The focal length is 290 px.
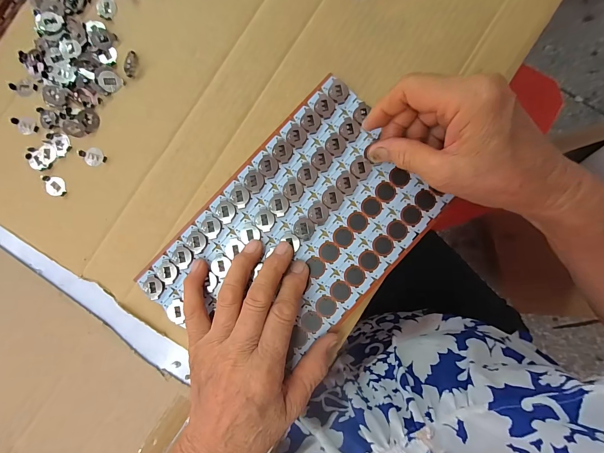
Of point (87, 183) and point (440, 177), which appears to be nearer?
point (440, 177)

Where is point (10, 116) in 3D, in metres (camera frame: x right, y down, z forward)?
(-0.262, -0.099, 0.250)

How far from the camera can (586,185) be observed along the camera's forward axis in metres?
0.197

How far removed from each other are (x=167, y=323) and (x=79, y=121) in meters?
0.194

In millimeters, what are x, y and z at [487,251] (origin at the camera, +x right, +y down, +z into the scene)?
(638, 90, 1039)

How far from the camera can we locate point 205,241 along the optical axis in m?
0.247

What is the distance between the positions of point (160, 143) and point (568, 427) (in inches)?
13.92

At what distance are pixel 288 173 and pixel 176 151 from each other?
0.334ft

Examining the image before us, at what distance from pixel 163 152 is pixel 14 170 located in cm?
13.2

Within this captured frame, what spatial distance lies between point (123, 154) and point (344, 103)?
20.2 centimetres

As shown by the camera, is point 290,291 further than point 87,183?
No

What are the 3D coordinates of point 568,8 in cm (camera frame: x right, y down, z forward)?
(97.1, -79.5, 115.7)

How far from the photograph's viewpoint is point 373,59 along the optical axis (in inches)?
10.66

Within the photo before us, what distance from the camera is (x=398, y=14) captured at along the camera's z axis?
0.900ft

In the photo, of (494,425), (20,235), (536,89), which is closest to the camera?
(494,425)

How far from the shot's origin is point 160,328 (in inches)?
9.54

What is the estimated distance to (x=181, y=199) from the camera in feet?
0.828

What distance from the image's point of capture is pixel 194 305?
0.728 feet

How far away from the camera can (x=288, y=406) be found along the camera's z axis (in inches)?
8.37

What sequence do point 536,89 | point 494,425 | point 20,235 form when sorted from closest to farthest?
point 494,425, point 20,235, point 536,89

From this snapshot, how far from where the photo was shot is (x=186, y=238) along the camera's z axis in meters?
0.247

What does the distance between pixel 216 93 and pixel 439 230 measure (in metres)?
1.005

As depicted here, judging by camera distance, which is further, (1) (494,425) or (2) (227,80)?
(2) (227,80)
